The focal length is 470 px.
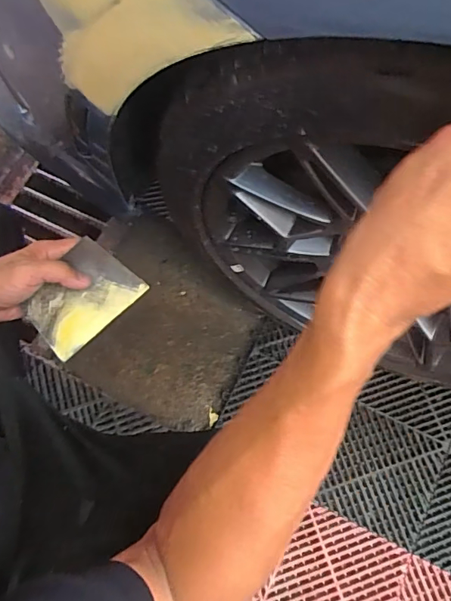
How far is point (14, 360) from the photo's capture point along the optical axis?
0.58m

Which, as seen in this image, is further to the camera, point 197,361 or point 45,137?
point 197,361

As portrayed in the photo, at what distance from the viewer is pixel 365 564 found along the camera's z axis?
0.80 metres

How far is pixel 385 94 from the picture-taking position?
0.34 m

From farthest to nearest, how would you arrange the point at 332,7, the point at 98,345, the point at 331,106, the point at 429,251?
the point at 98,345 > the point at 331,106 > the point at 332,7 > the point at 429,251

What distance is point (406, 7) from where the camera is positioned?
9.79 inches

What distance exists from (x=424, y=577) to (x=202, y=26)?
2.893ft

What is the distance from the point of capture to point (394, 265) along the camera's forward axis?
21.2 cm

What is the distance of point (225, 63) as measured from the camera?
1.370ft

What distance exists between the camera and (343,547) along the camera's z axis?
31.82 inches

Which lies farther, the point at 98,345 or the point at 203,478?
the point at 98,345

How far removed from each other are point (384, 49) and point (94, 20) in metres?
0.23

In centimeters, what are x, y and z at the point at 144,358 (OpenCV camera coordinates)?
(-16.2, 11.6, 92.6)

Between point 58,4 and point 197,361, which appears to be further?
point 197,361

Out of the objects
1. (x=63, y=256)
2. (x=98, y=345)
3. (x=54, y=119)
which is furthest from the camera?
(x=98, y=345)

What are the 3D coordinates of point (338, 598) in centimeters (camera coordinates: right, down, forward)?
(19.0, 50.2, 78.0)

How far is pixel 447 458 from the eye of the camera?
2.787 ft

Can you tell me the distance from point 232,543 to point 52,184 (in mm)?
983

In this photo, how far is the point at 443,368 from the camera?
750mm

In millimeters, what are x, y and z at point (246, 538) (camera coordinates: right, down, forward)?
(12, 133, 260)

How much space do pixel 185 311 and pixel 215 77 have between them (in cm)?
58.4

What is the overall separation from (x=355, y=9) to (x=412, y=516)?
32.37 inches

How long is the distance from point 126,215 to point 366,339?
0.63 m
